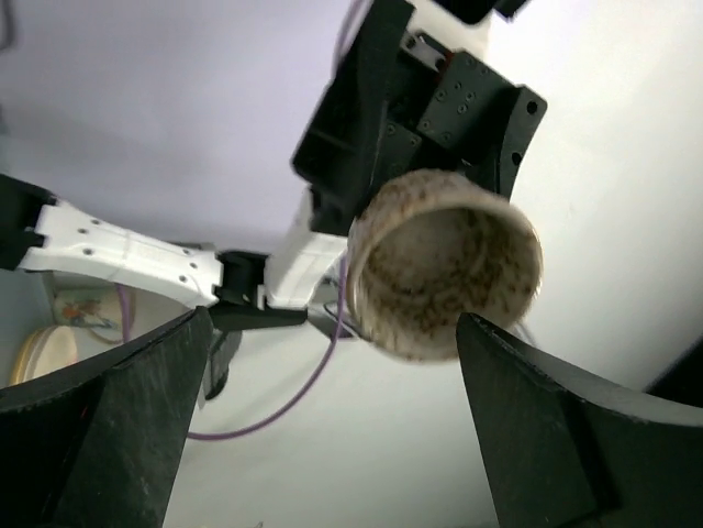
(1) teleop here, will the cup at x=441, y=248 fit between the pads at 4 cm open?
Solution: No
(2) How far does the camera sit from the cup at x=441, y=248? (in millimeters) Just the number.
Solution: 183
